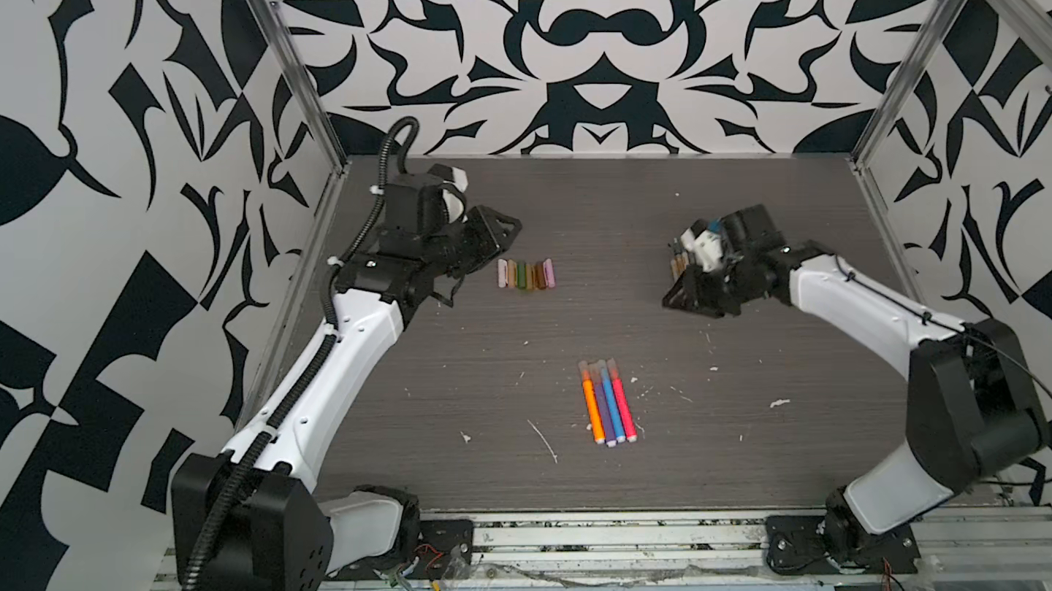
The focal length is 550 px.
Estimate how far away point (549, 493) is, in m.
0.802
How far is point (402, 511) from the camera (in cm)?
65.1
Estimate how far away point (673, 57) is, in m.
1.085
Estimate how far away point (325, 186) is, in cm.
124.8
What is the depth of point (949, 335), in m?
0.487
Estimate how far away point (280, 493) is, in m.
0.391
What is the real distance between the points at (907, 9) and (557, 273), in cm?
80.4
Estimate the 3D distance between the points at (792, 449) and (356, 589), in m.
0.638
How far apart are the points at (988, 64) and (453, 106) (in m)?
0.971
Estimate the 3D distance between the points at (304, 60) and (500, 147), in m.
0.428
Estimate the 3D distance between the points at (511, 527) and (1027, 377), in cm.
64.6
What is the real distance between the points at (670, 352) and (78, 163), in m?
0.840
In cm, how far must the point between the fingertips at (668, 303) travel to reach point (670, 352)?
10.6
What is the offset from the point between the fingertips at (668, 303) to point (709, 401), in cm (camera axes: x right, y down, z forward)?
6.6, 15.8, 0.2
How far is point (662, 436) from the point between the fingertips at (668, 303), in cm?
20.3
